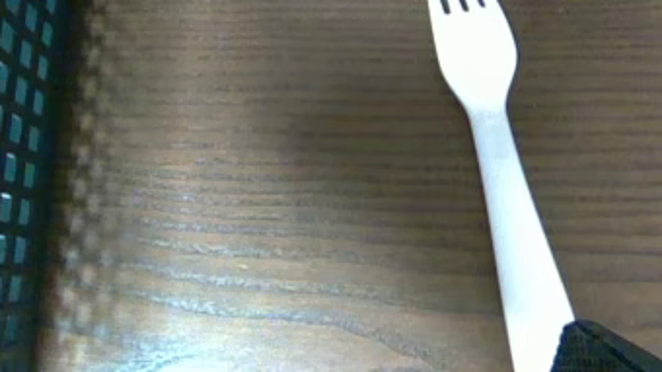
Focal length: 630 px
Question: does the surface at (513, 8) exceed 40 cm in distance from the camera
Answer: no

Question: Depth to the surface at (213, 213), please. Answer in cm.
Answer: 21.8 cm

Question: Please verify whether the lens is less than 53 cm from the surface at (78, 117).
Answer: yes

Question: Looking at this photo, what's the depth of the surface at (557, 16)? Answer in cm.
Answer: 22.9 cm

